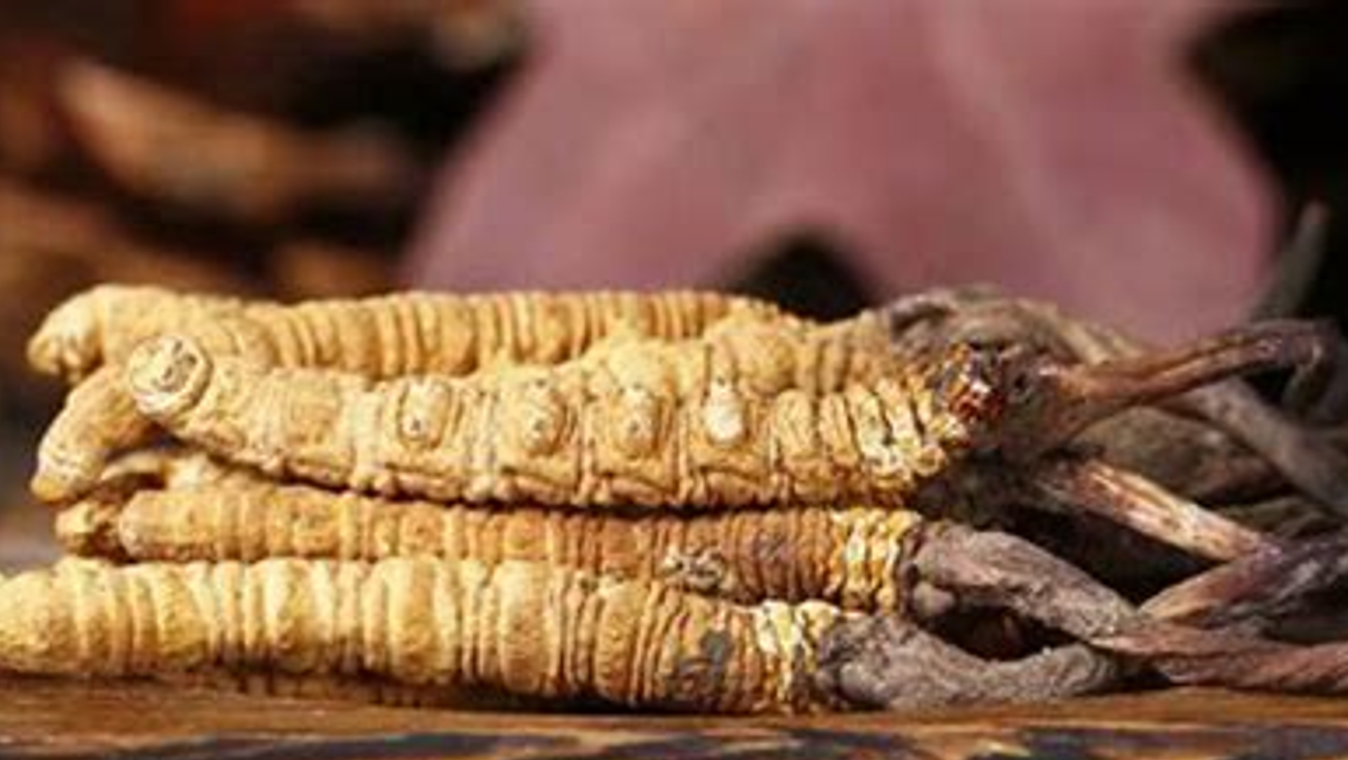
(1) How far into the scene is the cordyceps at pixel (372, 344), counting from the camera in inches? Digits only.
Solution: 11
